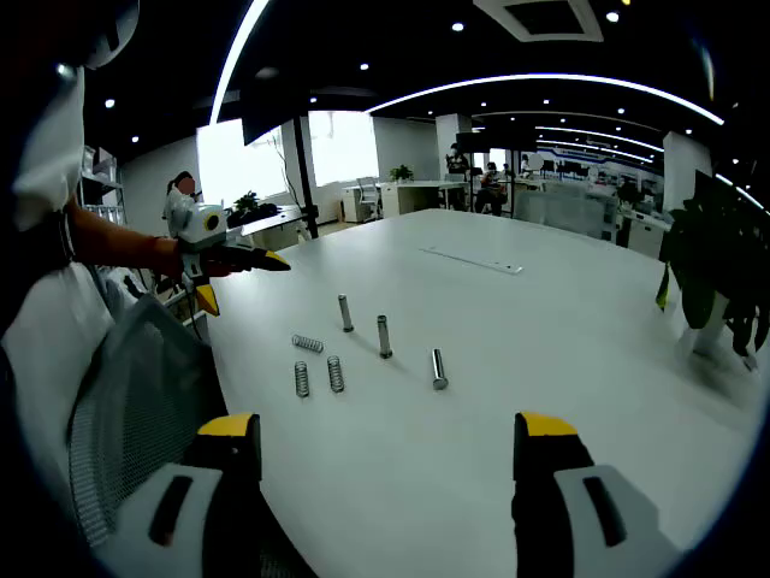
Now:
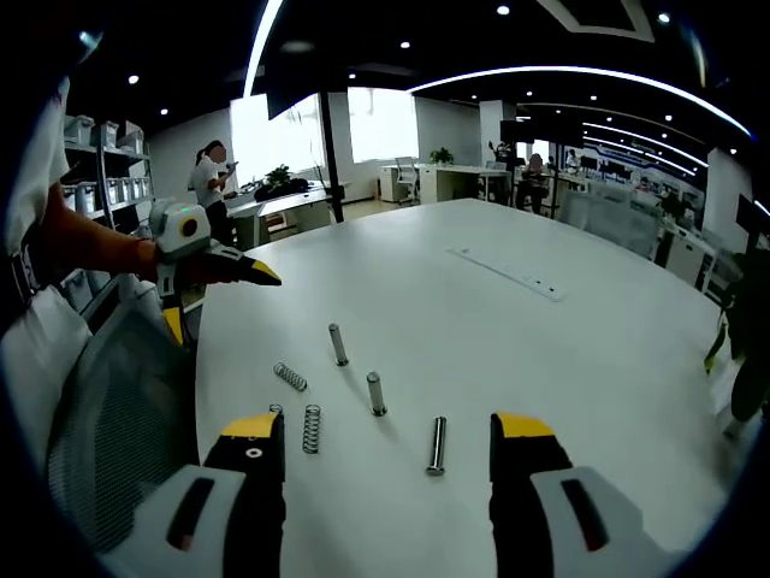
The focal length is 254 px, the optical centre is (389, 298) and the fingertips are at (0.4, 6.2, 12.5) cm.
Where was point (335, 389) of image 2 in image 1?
[347, 347]
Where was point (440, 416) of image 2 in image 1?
[436, 348]
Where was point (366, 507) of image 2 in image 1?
[391, 421]
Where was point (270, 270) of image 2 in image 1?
[280, 257]
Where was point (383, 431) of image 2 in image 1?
[392, 367]
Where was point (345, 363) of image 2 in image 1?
[351, 329]
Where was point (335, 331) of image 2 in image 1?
[343, 300]
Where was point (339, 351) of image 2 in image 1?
[346, 318]
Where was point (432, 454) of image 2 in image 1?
[434, 373]
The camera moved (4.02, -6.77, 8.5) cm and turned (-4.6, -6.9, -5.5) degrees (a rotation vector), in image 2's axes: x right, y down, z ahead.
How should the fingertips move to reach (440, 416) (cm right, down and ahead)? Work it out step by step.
In image 1: (436, 348)
Lens distortion: too large to triangulate
Depth by eye ≈ 23.5 cm
Right of the camera ≈ 5.2 cm
Down from the camera ≈ 11.9 cm
From the fingertips = (right, down, depth) - fingertips = (5.2, 11.9, 23.5) - (0.4, 6.2, 12.5) = (4.8, 5.7, 11.0) cm
Between the fingers? no
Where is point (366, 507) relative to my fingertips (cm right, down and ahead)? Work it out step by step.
In image 1: (391, 421)
Lens distortion: too large to triangulate
Depth by eye ≈ 15.8 cm
Right of the camera ≈ -1.9 cm
Down from the camera ≈ 17.4 cm
From the fingertips = (right, down, depth) - fingertips = (-1.9, 17.4, 15.8) - (0.4, 6.2, 12.5) = (-2.3, 11.2, 3.3) cm
Between the fingers? no
